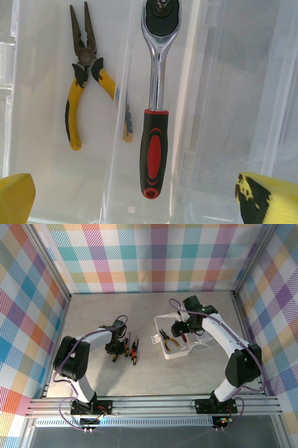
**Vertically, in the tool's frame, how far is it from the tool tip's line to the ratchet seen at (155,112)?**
Up 0.6 cm

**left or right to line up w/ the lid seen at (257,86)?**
Right

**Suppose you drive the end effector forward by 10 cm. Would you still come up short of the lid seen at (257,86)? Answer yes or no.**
Yes

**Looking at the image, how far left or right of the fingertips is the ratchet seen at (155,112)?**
Right 1.5 cm

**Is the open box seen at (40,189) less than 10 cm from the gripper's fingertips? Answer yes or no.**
No

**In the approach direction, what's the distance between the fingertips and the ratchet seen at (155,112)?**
Approximately 5.9 cm

